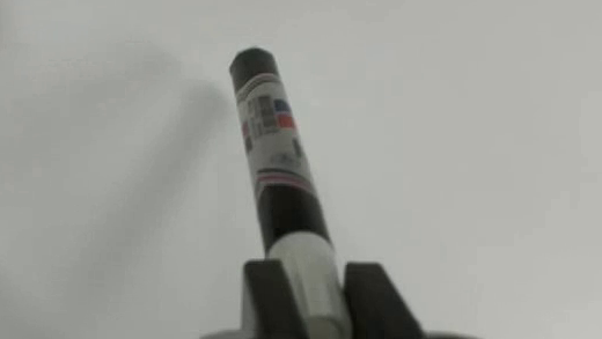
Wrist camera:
farther one between pixel (x=63, y=91) and pixel (x=551, y=236): Pixel (x=551, y=236).
pixel (x=413, y=29)/pixel (x=53, y=218) closer to camera: Pixel (x=53, y=218).
viewer distance to pixel (x=452, y=300): 0.33 m.
line length pixel (x=123, y=190) to pixel (x=452, y=300): 0.13 m.
depth to pixel (x=123, y=190): 0.30 m.
pixel (x=413, y=29)–pixel (x=63, y=91) distance: 0.14 m.
pixel (x=120, y=258) camera range: 0.30 m.
point-to-point distance pixel (x=53, y=218)–pixel (x=551, y=236): 0.19 m.
